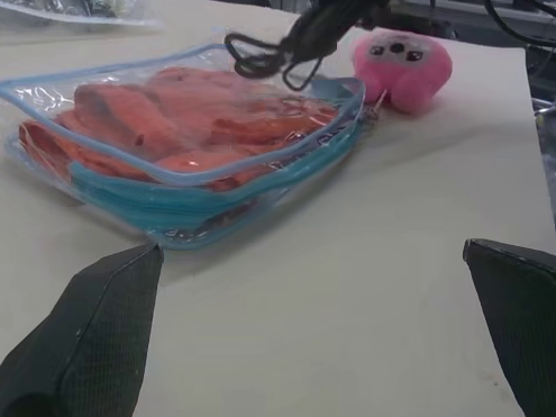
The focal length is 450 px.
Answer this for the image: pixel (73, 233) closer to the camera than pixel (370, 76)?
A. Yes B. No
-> A
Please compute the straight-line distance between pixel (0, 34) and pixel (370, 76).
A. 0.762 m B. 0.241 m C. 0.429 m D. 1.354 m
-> C
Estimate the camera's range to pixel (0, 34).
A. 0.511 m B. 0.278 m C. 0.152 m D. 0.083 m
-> A
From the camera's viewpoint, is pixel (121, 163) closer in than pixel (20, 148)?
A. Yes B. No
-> A
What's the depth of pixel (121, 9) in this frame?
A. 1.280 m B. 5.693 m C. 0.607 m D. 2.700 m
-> C
